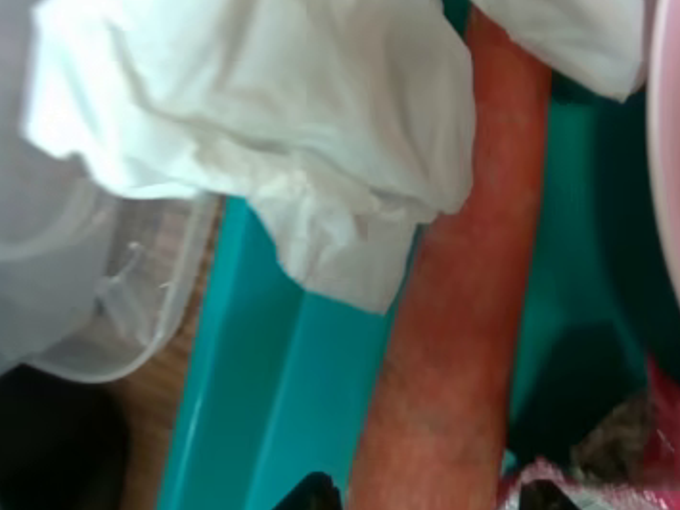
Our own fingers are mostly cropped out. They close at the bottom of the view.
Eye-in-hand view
1. Say the move that gets the fingers lined up with the white napkin seen at (251, 71).
A: 2 centimeters left / 6 centimeters up
B: 2 centimeters left / 6 centimeters down
C: 2 centimeters right / 6 centimeters down
D: 2 centimeters right / 6 centimeters up
A: 2 centimeters left / 6 centimeters up
2. my fingertips and the carrot seen at (426, 464): how far apart?
A: 2 centimeters
B: 3 centimeters
A: 2 centimeters
